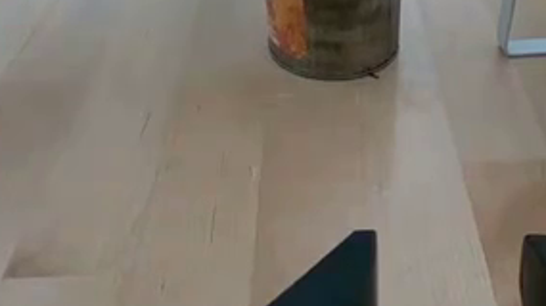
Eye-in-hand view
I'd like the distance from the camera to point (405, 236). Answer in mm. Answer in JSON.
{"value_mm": 253}

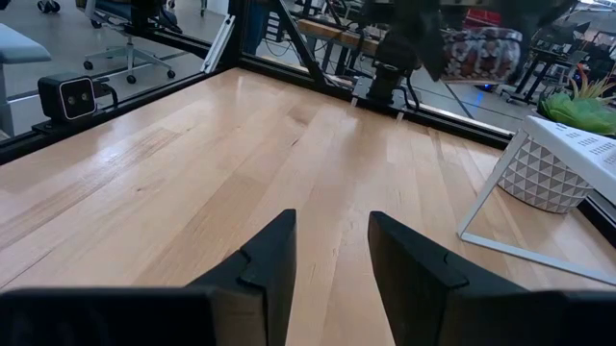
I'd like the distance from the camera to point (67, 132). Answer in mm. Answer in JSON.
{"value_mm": 353}

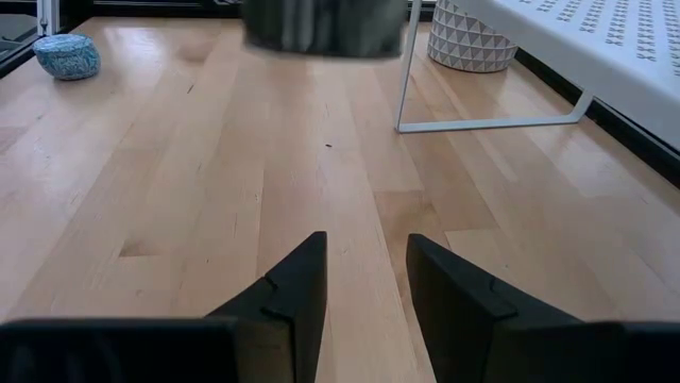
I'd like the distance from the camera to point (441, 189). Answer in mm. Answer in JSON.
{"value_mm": 300}

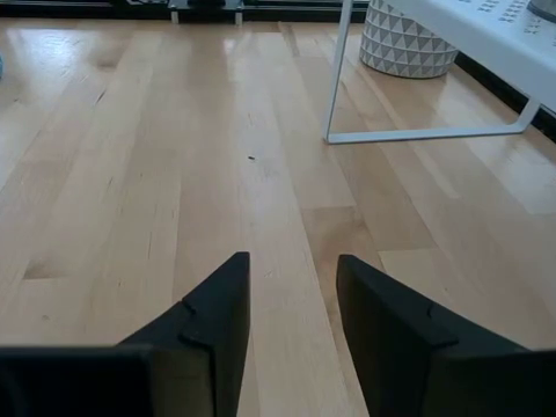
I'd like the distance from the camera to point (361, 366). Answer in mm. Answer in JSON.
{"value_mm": 89}

